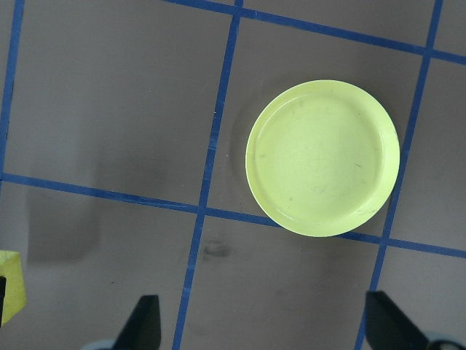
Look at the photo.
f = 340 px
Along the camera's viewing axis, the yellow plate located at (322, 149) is 41 centimetres out.
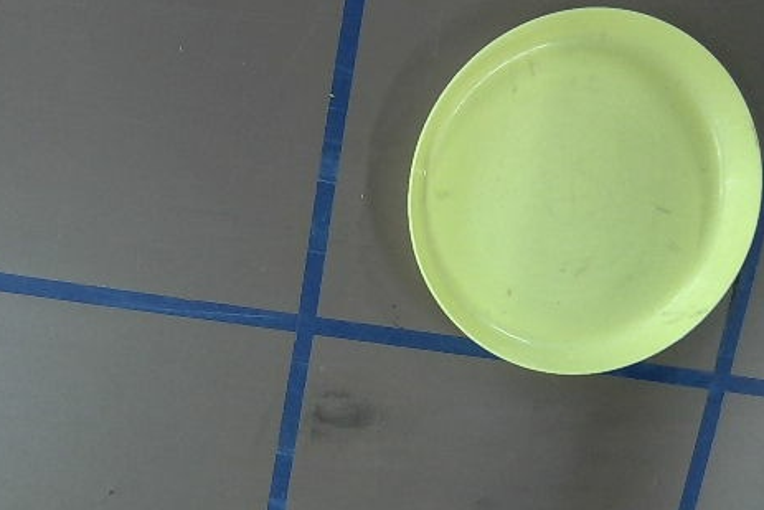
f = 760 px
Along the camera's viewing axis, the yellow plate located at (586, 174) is 40 centimetres out.
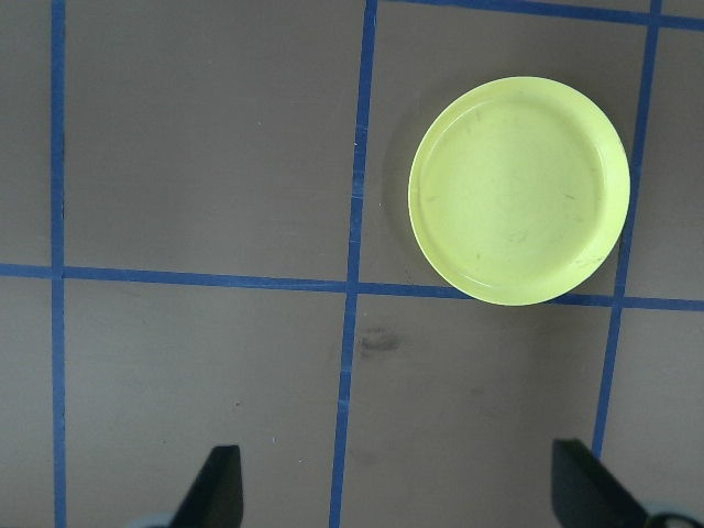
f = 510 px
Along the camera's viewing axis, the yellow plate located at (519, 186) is 43 centimetres out.
